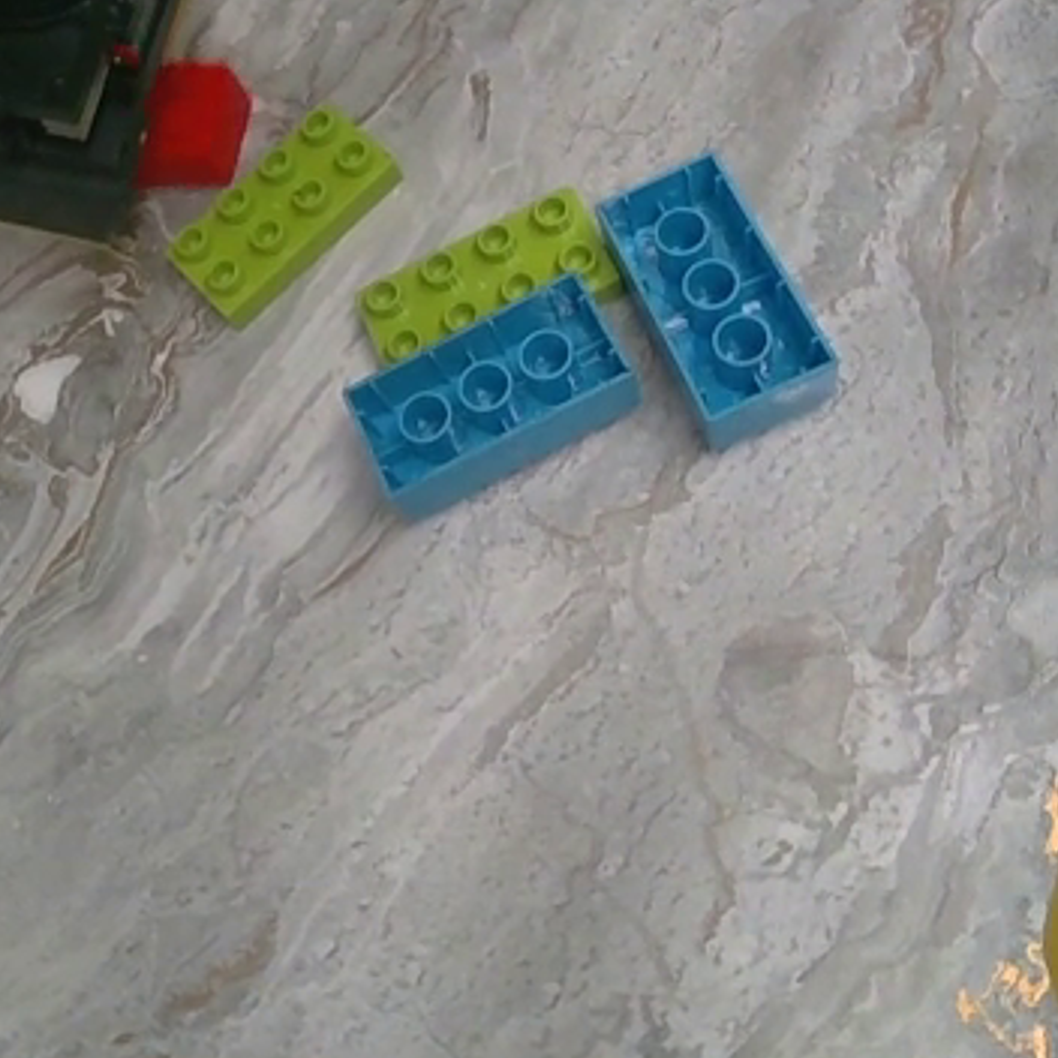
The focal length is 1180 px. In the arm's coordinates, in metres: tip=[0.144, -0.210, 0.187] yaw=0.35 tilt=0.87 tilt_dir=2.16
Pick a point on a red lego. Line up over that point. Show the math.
Red lego: at (196, 109)
Going straight down, the gripper lands at: (685, 926)
Gap right in the picture ≈ -0.119 m
Gap up in the picture ≈ 0.218 m
Picture right, in the arm's axes = (cos(yaw), sin(yaw)) = (cos(0.35), sin(0.35)) = (0.939, 0.343)
Picture up, in the arm's axes = (-sin(yaw), cos(yaw)) = (-0.343, 0.939)
Move = gap right × picture right + gap up × picture up = -0.119 × (0.939, 0.343) + 0.218 × (-0.343, 0.939) = (-0.187, 0.164) m
New position = tip + move = (0.144, -0.210) + (-0.187, 0.164) = (-0.043, -0.046) m
Distance to move = √((-0.187)² + 0.164²) = 0.249 m
Lined up to begin with (within 0.02 m)? 0.249 ≥ 0.02, so no
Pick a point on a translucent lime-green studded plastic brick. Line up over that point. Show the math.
Translucent lime-green studded plastic brick: at (311, 190)
Going straight down, the gripper lands at: (685, 926)
Gap right in the picture ≈ -0.085 m
Gap up in the picture ≈ 0.189 m
Picture right, in the arm's axes = (cos(yaw), sin(yaw)) = (cos(0.35), sin(0.35)) = (0.939, 0.343)
Picture up, in the arm's axes = (-sin(yaw), cos(yaw)) = (-0.343, 0.939)
Move = gap right × picture right + gap up × picture up = -0.085 × (0.939, 0.343) + 0.189 × (-0.343, 0.939) = (-0.145, 0.148) m
New position = tip + move = (0.144, -0.210) + (-0.145, 0.148) = (-0.001, -0.062) m
Distance to move = √((-0.145)² + 0.148²) = 0.207 m
Lined up to begin with (within 0.02 m)? 0.207 ≥ 0.02, so no
